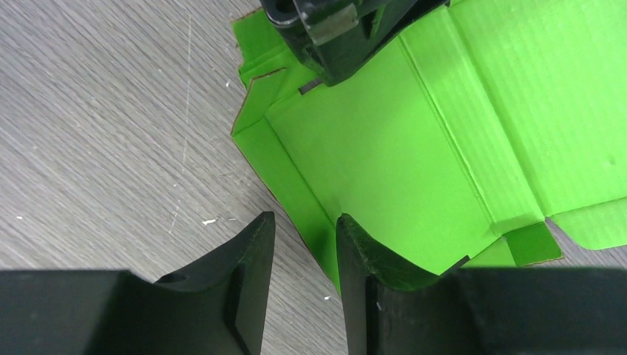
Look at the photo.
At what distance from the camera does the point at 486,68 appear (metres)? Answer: 0.147
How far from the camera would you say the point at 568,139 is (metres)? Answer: 0.147
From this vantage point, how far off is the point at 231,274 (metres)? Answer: 0.077
